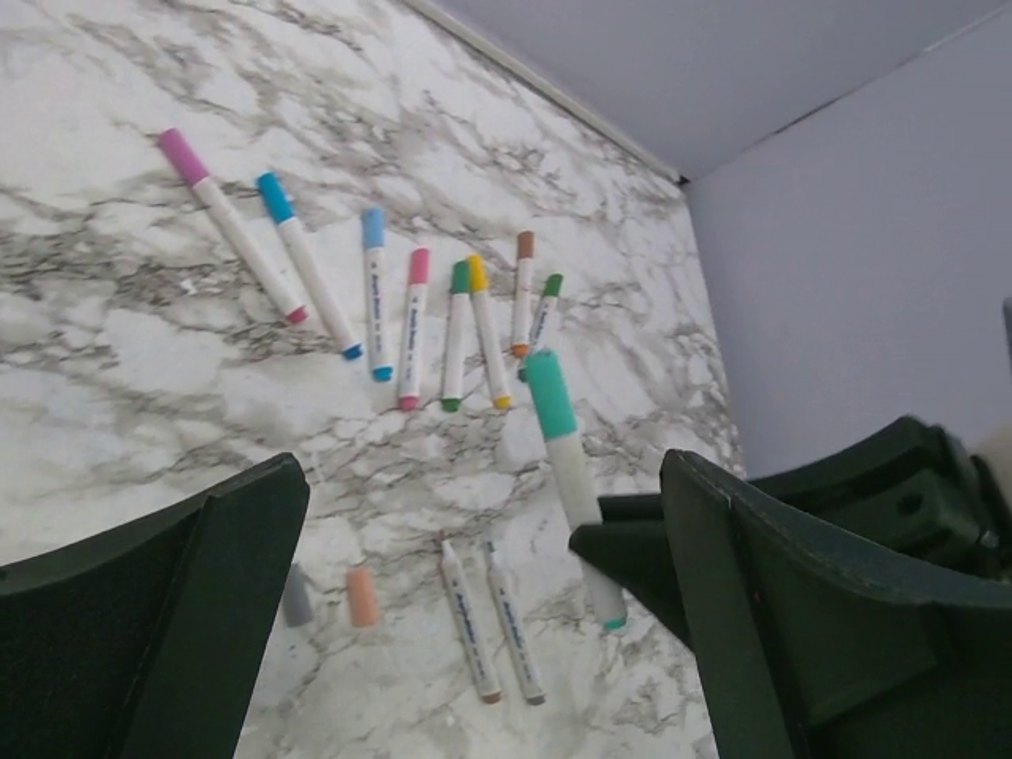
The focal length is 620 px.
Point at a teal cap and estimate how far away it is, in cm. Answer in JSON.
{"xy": [546, 380], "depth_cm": 21.3}
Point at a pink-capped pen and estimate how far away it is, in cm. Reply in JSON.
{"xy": [408, 391], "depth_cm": 40.4}
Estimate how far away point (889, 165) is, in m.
0.723
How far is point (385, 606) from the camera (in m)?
0.360
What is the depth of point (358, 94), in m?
0.459
